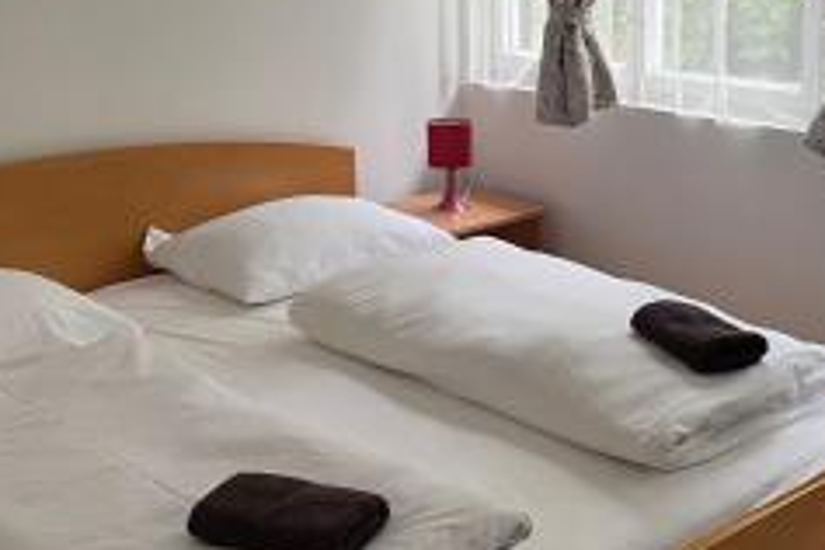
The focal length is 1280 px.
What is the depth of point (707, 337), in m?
2.406
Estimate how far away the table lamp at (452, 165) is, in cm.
371.3
